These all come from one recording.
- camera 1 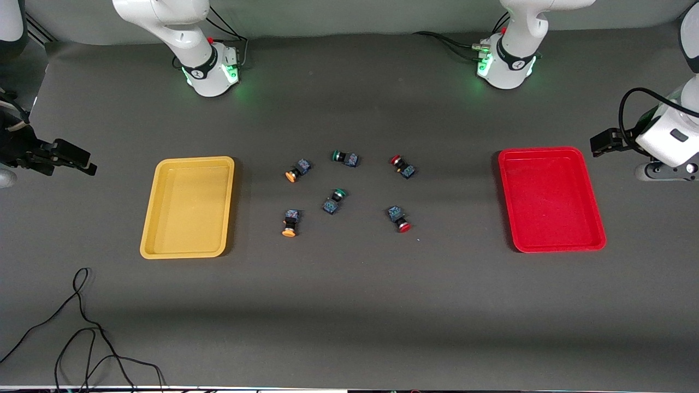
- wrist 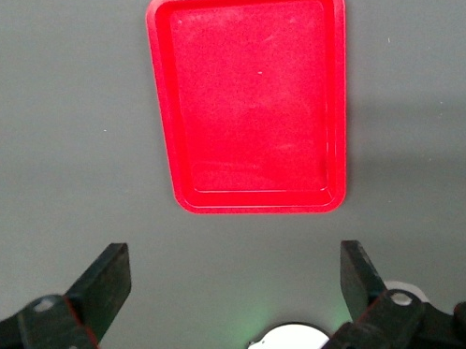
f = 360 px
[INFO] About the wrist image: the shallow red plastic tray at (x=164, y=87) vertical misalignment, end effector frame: 89 mm up
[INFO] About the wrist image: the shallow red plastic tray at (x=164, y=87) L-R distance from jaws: 126 mm to the left
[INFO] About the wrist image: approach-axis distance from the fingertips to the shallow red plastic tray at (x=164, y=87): 361 mm
